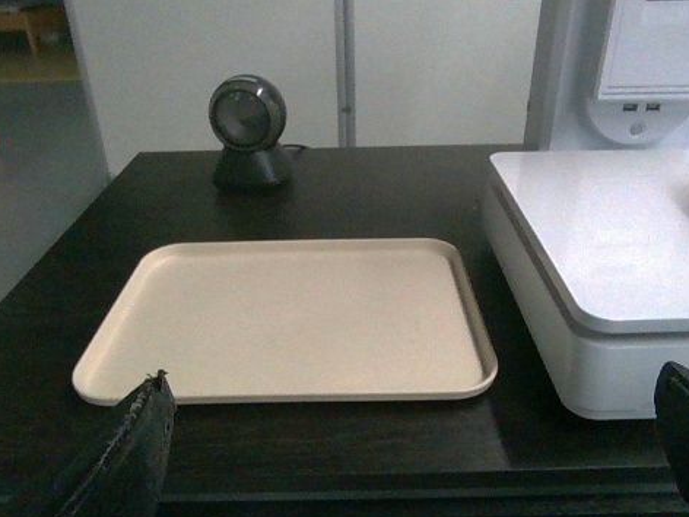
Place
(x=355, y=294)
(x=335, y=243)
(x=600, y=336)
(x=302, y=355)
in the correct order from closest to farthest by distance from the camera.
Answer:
(x=600, y=336) < (x=302, y=355) < (x=355, y=294) < (x=335, y=243)

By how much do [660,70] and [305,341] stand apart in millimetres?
433

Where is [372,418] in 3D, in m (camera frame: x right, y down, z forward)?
(0.019, 0.107, 0.391)

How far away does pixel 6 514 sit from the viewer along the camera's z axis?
70 mm

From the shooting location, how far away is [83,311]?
513 mm

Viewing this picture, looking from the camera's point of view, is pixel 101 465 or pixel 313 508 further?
pixel 313 508

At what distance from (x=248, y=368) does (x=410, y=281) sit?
0.568ft

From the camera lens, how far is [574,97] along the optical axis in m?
0.614

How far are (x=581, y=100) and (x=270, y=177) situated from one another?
36.4 cm

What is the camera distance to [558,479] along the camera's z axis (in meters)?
0.348

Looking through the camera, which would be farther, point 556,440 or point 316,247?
point 316,247

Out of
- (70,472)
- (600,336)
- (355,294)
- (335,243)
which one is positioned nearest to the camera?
(70,472)

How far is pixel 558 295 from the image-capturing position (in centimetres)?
37.4

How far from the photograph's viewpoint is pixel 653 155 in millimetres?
553

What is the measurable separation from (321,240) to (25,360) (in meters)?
0.278

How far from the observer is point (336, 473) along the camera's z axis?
1.159 feet

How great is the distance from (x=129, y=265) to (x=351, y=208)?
0.249 meters

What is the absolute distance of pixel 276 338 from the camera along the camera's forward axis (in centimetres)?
46.8

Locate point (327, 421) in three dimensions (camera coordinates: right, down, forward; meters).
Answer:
(-0.011, 0.109, 0.390)

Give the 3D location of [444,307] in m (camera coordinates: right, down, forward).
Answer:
(0.084, 0.041, 0.494)

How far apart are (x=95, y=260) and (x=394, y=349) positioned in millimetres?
330

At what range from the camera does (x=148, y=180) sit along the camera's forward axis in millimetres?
771

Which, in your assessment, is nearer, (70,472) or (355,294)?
(70,472)
